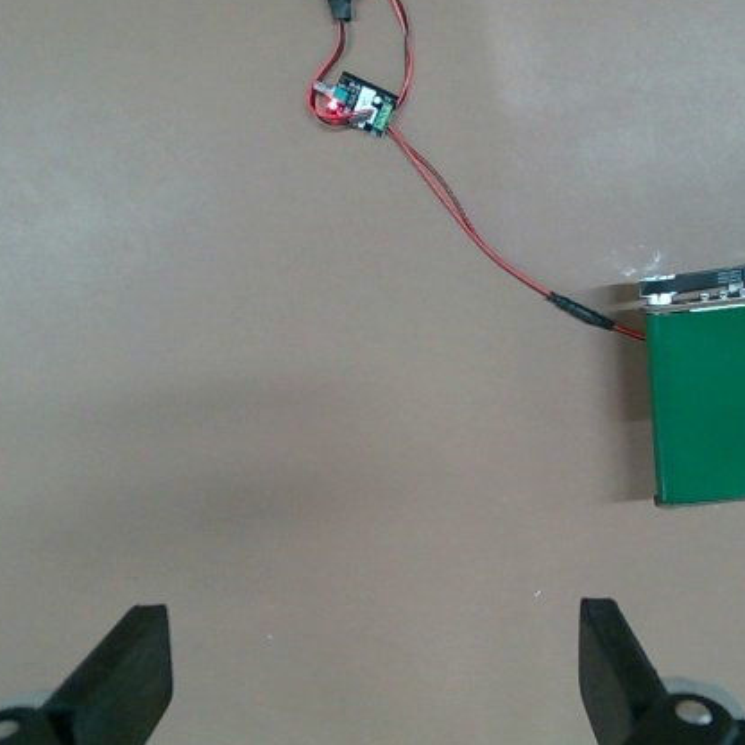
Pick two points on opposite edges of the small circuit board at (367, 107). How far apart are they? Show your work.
Real size ≈ 5.0 cm
Opposite edges: (333, 90), (389, 118)
Size in pixels = √((389 − 333)² + (118 − 90)²) = 63 px
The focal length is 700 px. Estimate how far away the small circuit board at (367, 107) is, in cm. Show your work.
Distance = focal length × real size / size in pixels = 700 × 5.0 / 63 = 55.6 cm
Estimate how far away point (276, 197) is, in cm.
57.1
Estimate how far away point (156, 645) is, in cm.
14.4
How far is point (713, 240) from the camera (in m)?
0.565
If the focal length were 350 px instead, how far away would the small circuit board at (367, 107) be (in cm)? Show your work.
Distance = focal length × real size / size in pixels = 350 × 5.0 / 63 = 27.8 cm
